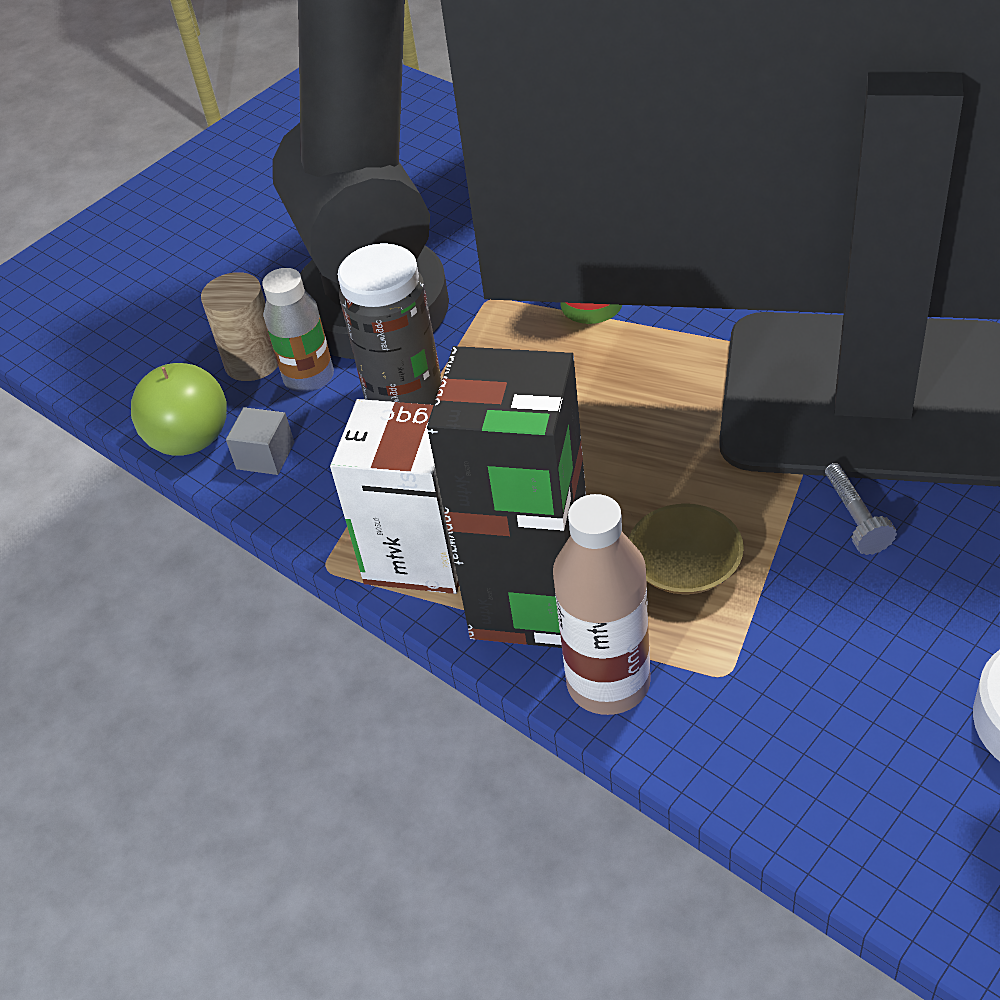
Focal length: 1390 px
Work out how far the cylinder at column 239, row 325 is from the camera's viewpoint.
Answer:
109.8 cm
Find the depth of the cube at column 260, row 440.
Answer:
104.2 cm
So how far away from us is the bowl at column 687, row 547 in this picture?
Answer:
97.0 cm
What's the z-distance of the bottle at column 296, row 332 from the camera?
Answer:
107.8 cm
How far is the cylinder at column 239, row 325 to the bottle at column 296, row 332?
Answer:
5.2 cm
How much is the distance from the cube at column 260, row 440 to pixel column 65, row 73?
Answer:
204.8 cm
How far away from the viewer does pixel column 442, row 36 sit?
Answer:
273.1 cm
Camera distance of pixel column 289, row 254?
Answer:
125.0 cm
